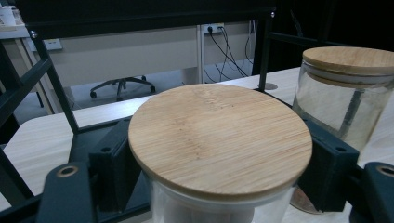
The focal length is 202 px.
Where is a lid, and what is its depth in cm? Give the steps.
Pixel: (218, 139)
Edges: (129, 142), (311, 142)
Size in pixels = 311 − 129 = 182 px
Real size ≈ 5.4 cm
Distance from the camera = focal length × real size ÷ size in pixels = 202 × 5.4 ÷ 182 = 6.0 cm
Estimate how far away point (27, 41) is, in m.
1.267
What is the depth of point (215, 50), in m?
1.733
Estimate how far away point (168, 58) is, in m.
1.650
